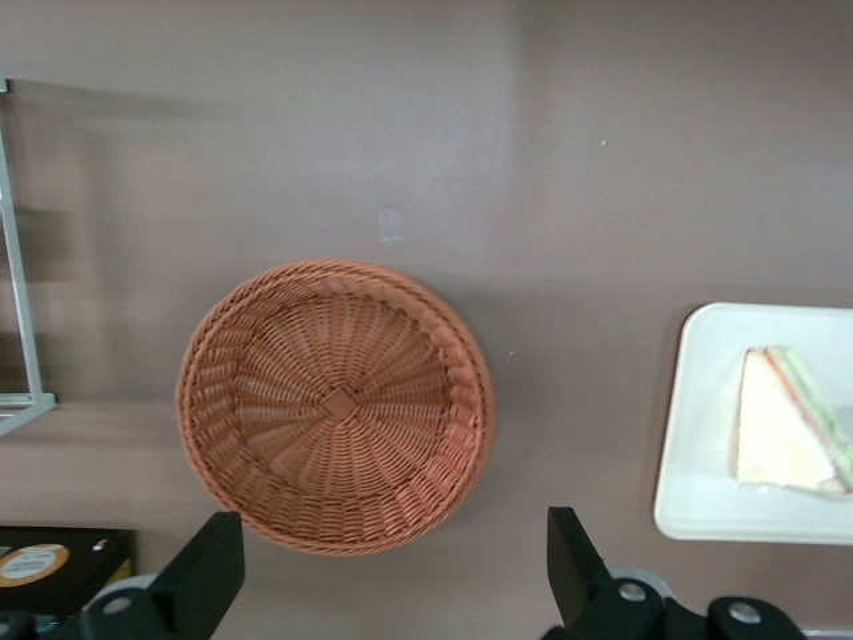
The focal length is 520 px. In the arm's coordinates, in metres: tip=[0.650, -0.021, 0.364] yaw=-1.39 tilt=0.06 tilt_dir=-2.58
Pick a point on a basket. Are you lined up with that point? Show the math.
Basket: pixel (336, 400)
Where the gripper would land: (407, 306)
Error right in the image ~ -0.073 m
Error up in the image ~ -0.098 m
Image right, in the arm's axes = (cos(yaw), sin(yaw)) = (cos(-1.39), sin(-1.39)) = (0.180, -0.984)
Image up, in the arm's axes = (-sin(yaw), cos(yaw)) = (0.984, 0.180)
Move = error right * image right + error up * image up = -0.073 * (0.180, -0.984) + (-0.098) * (0.984, 0.180) = (-0.110, 0.054) m
Goal = tip + move = (0.650, -0.021) + (-0.110, 0.054) = (0.540, 0.033) m
Distance to move = sqrt((-0.110)**2 + 0.054**2) = 0.123 m
Lined up (within 0.02 m)? 0.123 >= 0.02, so no
